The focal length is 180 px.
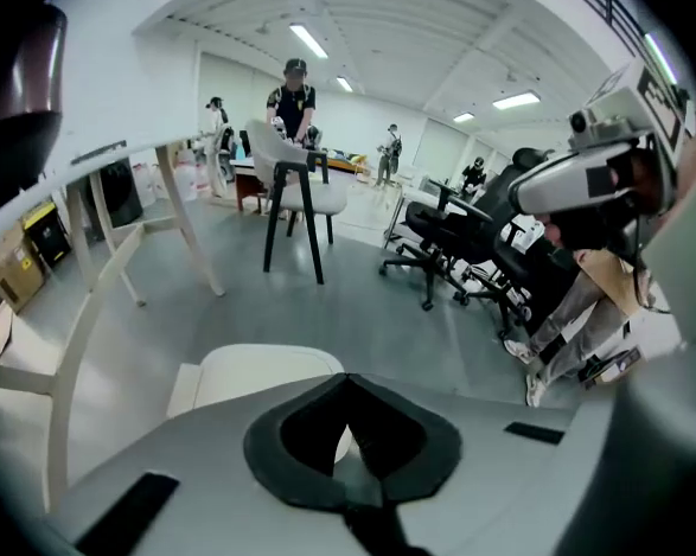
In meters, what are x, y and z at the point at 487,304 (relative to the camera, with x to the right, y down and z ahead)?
(1.180, 0.210, 1.277)

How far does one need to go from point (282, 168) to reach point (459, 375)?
1274 mm

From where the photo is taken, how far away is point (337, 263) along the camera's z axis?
4.057ft

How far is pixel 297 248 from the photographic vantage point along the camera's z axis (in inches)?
50.14

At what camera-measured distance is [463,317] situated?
1.101 meters

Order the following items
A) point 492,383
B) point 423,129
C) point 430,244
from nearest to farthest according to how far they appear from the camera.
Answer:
point 492,383
point 430,244
point 423,129

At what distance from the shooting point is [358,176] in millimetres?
5162

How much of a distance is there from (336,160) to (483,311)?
20.656 ft

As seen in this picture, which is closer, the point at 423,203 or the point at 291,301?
the point at 291,301

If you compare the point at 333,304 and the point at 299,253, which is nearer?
the point at 333,304

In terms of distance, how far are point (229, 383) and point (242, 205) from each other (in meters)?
1.807

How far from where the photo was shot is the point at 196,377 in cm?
23.3

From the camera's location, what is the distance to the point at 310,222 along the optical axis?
2.580ft

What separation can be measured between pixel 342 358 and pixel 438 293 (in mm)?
881

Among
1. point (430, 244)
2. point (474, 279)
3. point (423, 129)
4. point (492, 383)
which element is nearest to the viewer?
point (492, 383)

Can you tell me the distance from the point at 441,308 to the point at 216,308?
4.394 ft

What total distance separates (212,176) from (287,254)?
2351mm

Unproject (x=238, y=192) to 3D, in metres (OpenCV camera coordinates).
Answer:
(-1.035, -0.824, 1.469)

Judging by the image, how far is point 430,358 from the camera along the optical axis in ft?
2.697

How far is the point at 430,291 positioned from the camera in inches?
42.53

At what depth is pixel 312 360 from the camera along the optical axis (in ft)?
1.087

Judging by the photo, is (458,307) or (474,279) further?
(474,279)

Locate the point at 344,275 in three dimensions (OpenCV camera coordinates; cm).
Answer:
(-2.3, -1.6, 115.6)
